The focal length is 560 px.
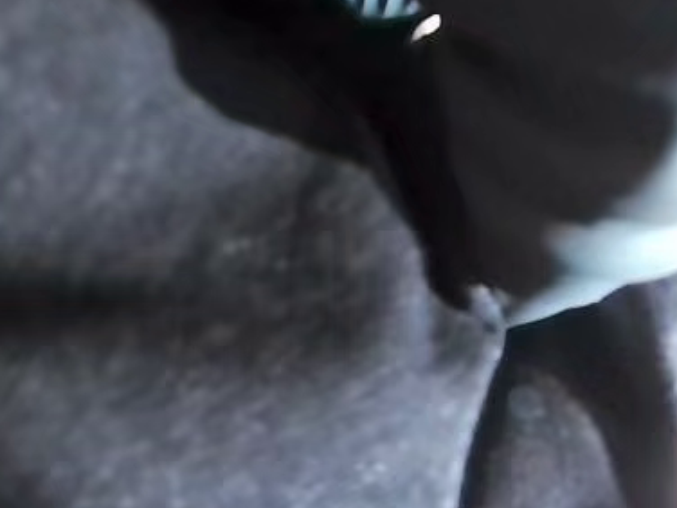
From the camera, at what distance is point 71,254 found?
0.081m

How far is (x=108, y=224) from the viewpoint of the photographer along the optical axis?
82 millimetres

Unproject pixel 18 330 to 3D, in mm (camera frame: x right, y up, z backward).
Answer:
(-46, -11, -77)

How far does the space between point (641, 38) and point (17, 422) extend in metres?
0.094

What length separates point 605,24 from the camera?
0.246 ft

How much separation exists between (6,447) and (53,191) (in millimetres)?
37

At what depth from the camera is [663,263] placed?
3.81 inches

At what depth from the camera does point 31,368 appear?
7.7 cm

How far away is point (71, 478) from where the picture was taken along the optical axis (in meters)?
0.077

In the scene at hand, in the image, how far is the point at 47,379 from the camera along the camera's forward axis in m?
0.077

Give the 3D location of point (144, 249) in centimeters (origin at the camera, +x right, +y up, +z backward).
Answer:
(-2.8, 0.1, -8.1)

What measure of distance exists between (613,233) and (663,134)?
0.017 metres

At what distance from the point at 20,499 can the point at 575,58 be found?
0.312 ft

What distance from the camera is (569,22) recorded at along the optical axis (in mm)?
77
